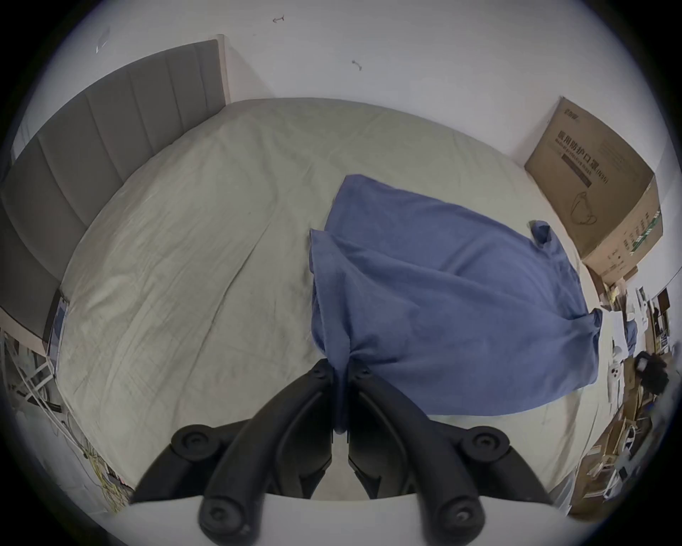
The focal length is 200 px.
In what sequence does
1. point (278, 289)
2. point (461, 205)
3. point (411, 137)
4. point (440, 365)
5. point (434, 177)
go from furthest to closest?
point (411, 137), point (434, 177), point (461, 205), point (278, 289), point (440, 365)

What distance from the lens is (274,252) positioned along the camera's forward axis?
8.96 inches

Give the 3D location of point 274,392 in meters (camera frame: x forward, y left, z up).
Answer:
(0.156, 0.060, -0.107)

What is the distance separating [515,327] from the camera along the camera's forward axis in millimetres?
197

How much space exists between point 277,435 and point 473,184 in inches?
20.87

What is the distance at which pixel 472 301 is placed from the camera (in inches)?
8.22

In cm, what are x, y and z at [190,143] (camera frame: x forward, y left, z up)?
(38.8, 43.3, 37.4)

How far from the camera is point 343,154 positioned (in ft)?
1.169

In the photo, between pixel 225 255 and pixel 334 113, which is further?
pixel 334 113

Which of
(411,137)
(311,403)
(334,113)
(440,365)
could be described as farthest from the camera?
(334,113)

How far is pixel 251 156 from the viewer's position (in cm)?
33.5

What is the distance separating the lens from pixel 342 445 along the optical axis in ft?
0.444

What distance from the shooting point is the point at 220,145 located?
364 mm

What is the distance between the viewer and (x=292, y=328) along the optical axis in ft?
0.617

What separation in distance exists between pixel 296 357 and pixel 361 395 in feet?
0.380

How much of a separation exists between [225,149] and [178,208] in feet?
0.663

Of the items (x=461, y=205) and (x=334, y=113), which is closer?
(x=461, y=205)

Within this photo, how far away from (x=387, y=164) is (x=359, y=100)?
0.588 meters

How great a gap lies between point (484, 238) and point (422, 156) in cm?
25.9

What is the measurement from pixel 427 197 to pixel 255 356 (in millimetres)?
339

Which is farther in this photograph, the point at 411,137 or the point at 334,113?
the point at 334,113

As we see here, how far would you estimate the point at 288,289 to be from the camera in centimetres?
20.7

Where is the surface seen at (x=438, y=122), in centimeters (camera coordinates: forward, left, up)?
(63.7, -41.1, 64.2)
